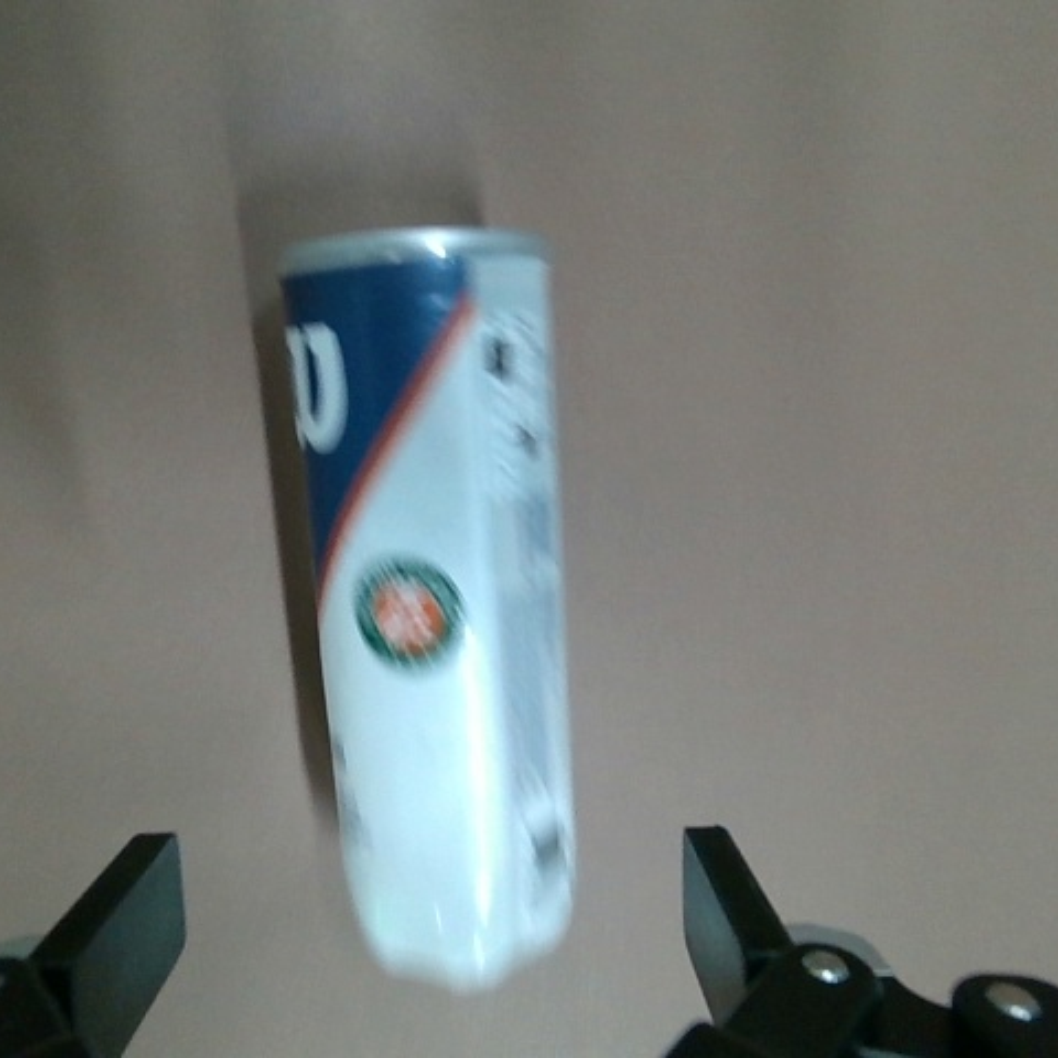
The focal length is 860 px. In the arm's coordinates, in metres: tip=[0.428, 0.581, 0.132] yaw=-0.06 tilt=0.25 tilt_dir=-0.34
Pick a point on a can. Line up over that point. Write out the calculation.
Can: pixel (428, 660)
Going straight down, the gripper lands at: (383, 700)
Gap right in the picture ≈ 0.012 m
Gap up in the picture ≈ 0.012 m
Picture right, in the arm's axes = (cos(yaw), sin(yaw)) = (cos(-0.06), sin(-0.06)) = (0.998, -0.060)
Picture up, in the arm's axes = (-sin(yaw), cos(yaw)) = (0.060, 0.998)
Move = gap right × picture right + gap up × picture up = 0.012 × (0.998, -0.060) + 0.012 × (0.060, 0.998) = (0.013, 0.011) m
Target = tip + move = (0.428, 0.581) + (0.013, 0.011) = (0.441, 0.592) m
Length of the move = √(0.013² + 0.011²) = 0.017 m
Already lined up (within 0.02 m)? 0.017 < 0.02, so yes
